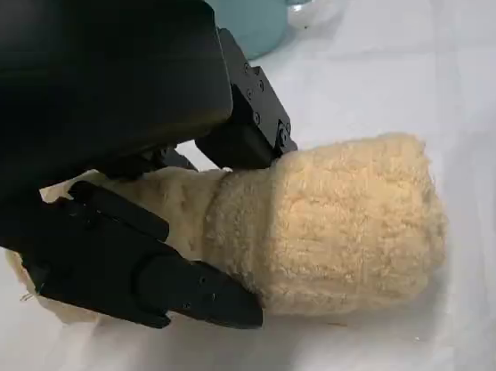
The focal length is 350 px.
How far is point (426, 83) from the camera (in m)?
0.205
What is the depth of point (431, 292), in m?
0.137
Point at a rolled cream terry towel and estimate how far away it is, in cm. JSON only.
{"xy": [340, 226], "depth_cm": 11.4}
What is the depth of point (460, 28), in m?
0.225
